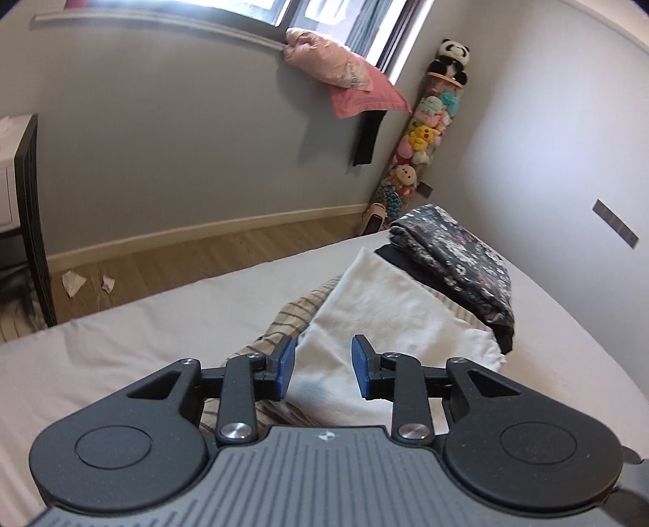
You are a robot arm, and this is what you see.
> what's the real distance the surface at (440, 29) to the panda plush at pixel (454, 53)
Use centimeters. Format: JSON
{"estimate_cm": 19}
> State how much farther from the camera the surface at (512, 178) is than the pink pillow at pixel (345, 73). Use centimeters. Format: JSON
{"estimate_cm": 61}
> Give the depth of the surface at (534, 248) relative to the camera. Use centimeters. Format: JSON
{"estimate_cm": 168}
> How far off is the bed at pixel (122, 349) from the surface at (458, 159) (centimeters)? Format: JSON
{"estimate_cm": 216}
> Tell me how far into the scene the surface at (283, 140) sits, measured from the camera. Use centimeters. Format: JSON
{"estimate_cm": 129}
